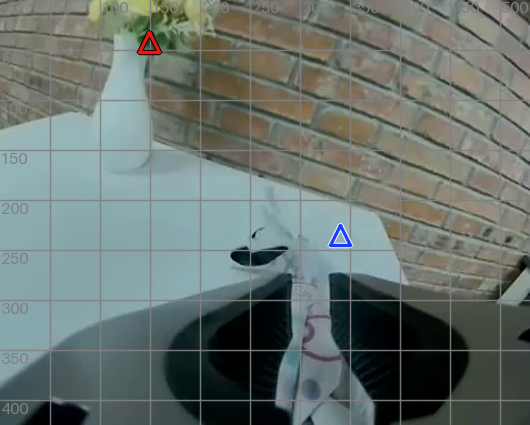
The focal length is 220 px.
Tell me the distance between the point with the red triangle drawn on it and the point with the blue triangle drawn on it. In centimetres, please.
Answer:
39.5
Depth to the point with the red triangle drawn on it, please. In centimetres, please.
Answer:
22.3
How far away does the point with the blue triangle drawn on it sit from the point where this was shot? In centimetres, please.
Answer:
33.9
